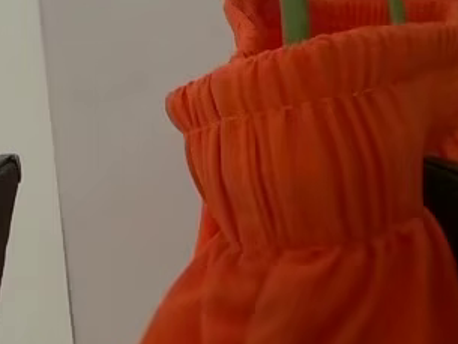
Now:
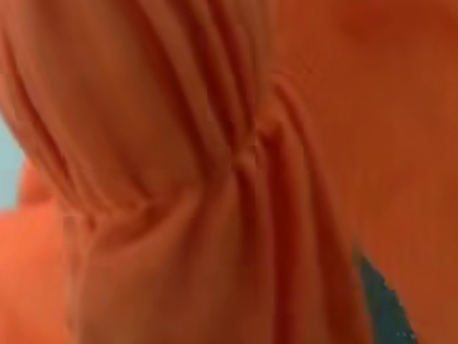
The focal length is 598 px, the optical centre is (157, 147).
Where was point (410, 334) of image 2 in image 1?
on the gripper
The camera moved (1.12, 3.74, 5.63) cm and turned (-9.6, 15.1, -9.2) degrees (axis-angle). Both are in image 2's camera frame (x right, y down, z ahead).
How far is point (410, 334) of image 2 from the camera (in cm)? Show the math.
Same point in image 1: it moves with the camera, so can't triangulate
Estimated depth ~ 6.9 cm
